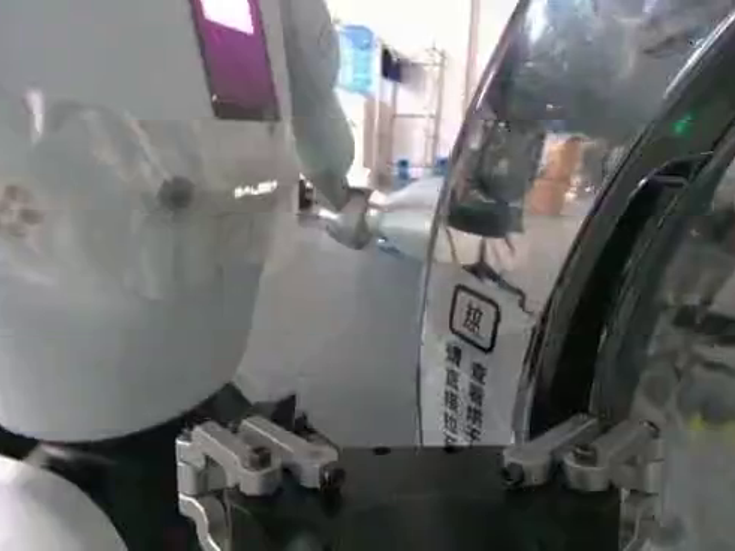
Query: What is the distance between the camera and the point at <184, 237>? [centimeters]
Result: I'd say 29.5 centimeters.
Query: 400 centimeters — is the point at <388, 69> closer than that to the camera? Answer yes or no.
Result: Yes.
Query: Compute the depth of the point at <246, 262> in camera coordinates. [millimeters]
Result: Estimated at 358 millimeters.
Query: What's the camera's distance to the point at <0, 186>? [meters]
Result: Close to 0.237 meters.
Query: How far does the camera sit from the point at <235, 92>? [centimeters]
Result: About 30.4 centimeters from the camera.
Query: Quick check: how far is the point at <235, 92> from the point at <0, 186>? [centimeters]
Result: Roughly 13.6 centimeters.
